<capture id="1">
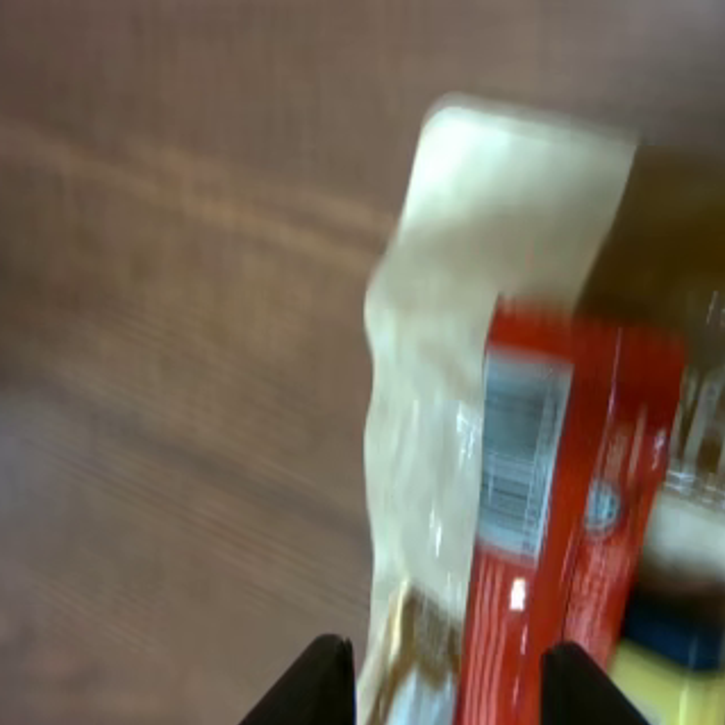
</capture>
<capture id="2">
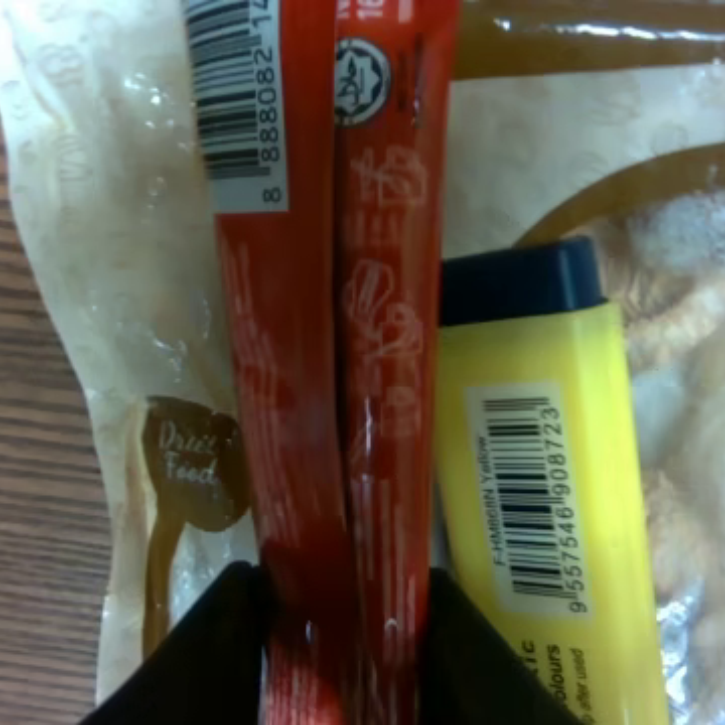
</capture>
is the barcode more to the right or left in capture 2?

right

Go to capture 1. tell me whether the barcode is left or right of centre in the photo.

right

